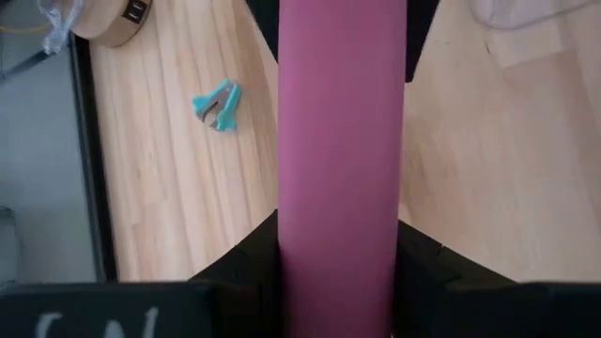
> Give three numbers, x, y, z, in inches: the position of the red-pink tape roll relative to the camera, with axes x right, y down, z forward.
(0.4, -1.3, 2.8)
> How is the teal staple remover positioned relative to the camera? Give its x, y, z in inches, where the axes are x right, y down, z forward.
(-3.7, -3.0, 13.3)
